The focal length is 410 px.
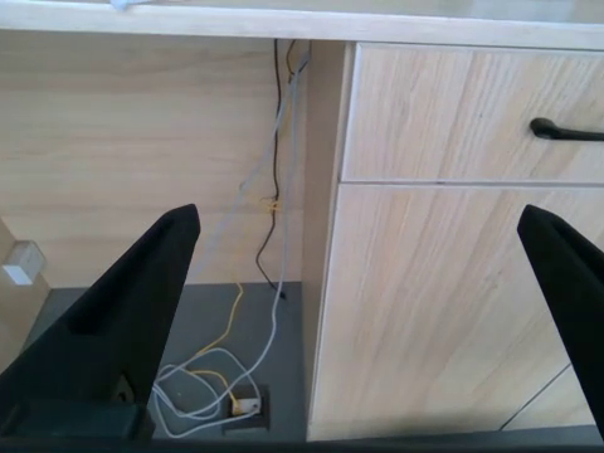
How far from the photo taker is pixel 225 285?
3.908 ft

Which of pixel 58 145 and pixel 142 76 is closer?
pixel 142 76

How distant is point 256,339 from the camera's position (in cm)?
109.4

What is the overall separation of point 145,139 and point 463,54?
0.726m

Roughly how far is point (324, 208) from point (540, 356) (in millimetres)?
491

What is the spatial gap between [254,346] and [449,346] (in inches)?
23.17

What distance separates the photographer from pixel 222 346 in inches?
42.62

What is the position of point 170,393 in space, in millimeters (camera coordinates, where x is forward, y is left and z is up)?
(1013, 318, -408)

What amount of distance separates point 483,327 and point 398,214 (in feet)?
0.982

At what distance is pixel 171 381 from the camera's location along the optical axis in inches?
40.55

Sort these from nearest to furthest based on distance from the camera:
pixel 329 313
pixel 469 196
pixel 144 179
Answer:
pixel 469 196 → pixel 329 313 → pixel 144 179

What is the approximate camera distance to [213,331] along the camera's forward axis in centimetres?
110.8

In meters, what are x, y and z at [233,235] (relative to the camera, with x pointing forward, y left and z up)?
(1.070, 0.174, -0.029)

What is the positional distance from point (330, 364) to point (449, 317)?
0.662ft

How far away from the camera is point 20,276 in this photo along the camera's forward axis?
1041 millimetres

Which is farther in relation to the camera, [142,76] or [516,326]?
[142,76]

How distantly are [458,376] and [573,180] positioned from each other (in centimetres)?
45.2

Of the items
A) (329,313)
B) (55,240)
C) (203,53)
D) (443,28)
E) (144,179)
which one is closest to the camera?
(443,28)

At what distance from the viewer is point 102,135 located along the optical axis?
866 millimetres

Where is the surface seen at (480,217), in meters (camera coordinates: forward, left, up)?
(0.415, -0.184, 0.008)

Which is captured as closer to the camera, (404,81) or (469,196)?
(404,81)

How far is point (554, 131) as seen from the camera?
0.320 metres

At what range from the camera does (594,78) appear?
0.981 ft
